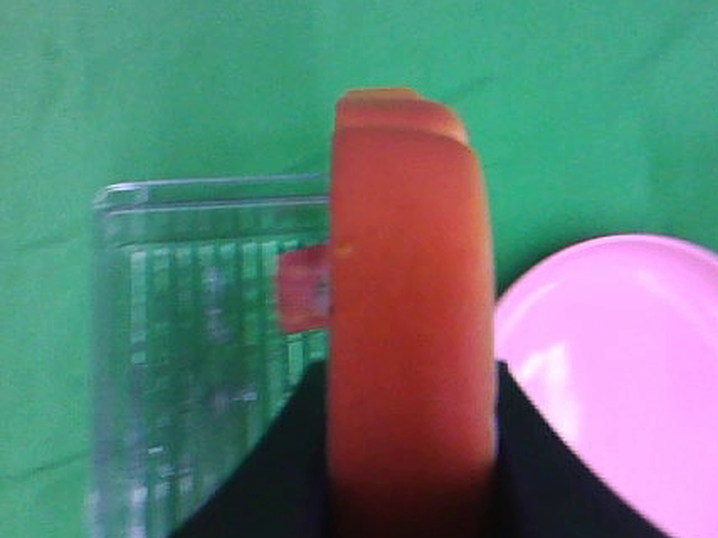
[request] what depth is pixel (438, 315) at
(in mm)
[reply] 88 mm, roughly.
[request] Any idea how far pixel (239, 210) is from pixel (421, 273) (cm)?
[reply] 35.5 cm or so.
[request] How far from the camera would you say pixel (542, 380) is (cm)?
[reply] Approximately 44.4 cm.
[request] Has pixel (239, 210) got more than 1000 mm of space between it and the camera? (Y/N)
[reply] N
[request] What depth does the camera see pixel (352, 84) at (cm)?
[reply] It's about 46.3 cm away.
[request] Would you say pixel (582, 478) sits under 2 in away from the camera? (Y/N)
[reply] N
